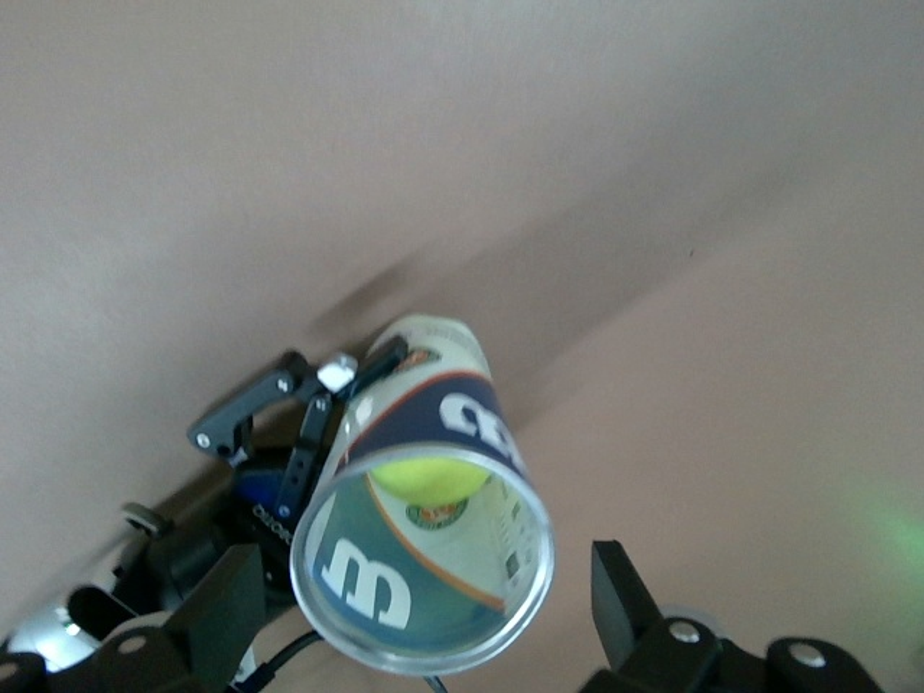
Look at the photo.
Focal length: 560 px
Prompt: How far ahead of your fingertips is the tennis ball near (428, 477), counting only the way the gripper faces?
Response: Around 46 mm forward.

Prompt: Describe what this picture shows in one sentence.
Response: A black robot gripper holds a clear-walled cylinder with a printed label and a yellow-green ball inside, above a plain pale surface, with parts of another gripper at the bottom edge.

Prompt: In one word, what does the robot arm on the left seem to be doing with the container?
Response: Holding

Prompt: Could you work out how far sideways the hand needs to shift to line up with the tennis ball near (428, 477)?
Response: 3 mm left, roughly.

